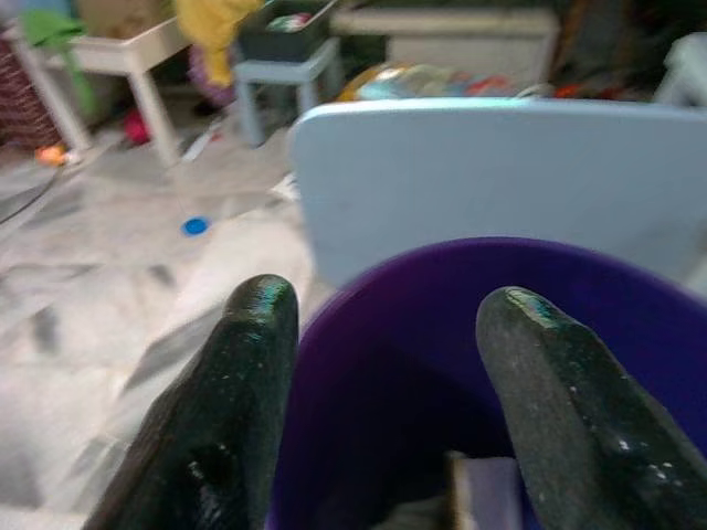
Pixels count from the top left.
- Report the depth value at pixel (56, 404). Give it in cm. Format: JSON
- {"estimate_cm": 90.0}
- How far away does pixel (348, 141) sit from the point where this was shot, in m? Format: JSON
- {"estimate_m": 0.377}
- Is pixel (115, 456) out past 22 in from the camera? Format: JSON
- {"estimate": true}
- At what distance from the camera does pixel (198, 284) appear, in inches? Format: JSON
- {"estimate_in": 43.8}
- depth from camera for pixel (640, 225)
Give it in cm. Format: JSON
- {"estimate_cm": 38.0}
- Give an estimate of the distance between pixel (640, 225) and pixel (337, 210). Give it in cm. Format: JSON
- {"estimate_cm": 26.2}
